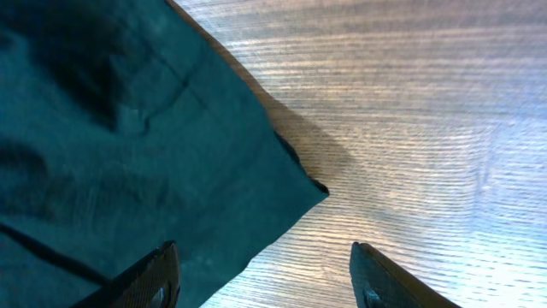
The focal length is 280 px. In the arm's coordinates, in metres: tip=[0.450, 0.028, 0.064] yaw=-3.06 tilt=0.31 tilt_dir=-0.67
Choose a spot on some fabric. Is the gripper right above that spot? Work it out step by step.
Fabric: at (128, 128)
Spot straight below the gripper: (298, 188)
Error right in the image ≈ -0.110 m
Error up in the image ≈ 0.030 m
Image right, in the arm's axes = (cos(yaw), sin(yaw)) = (cos(-3.06), sin(-3.06)) = (-0.997, -0.082)
Image up, in the arm's axes = (-sin(yaw), cos(yaw)) = (0.082, -0.997)
Move = error right × image right + error up × image up = -0.110 × (-0.997, -0.082) + 0.030 × (0.082, -0.997) = (0.112, -0.021) m
Goal = tip + move = (0.450, 0.028) + (0.112, -0.021) = (0.562, 0.007) m
Distance to move = √(0.112² + (-0.021)²) = 0.114 m
Lined up (within 0.02 m)? 0.114 ≥ 0.02, so no
